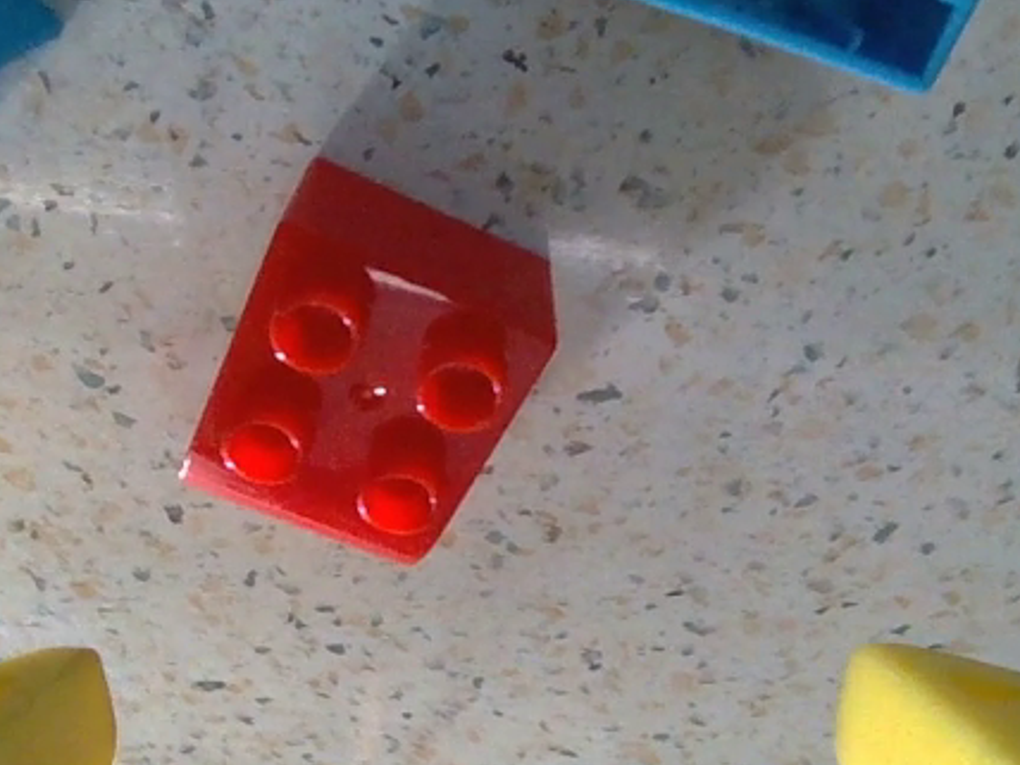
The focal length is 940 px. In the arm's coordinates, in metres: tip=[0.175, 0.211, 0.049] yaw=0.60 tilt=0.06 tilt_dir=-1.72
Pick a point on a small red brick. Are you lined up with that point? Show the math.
Small red brick: pixel (372, 361)
Going straight down, the gripper lands at: (482, 450)
Error right in the picture ~ -0.011 m
Error up in the picture ~ 0.025 m
Picture right, in the arm's axes = (cos(yaw), sin(yaw)) = (cos(0.60), sin(0.60)) = (0.825, 0.565)
Picture up, in the arm's axes = (-sin(yaw), cos(yaw)) = (-0.565, 0.825)
Move = error right * picture right + error up * picture up = -0.011 * (0.825, 0.565) + 0.025 * (-0.565, 0.825) = (-0.023, 0.014) m
Goal = tip + move = (0.175, 0.211) + (-0.023, 0.014) = (0.152, 0.225) m
Length of the move = sqrt((-0.023)**2 + 0.014**2) = 0.027 m
Lined up (within 0.02 m)? 0.027 >= 0.02, so no
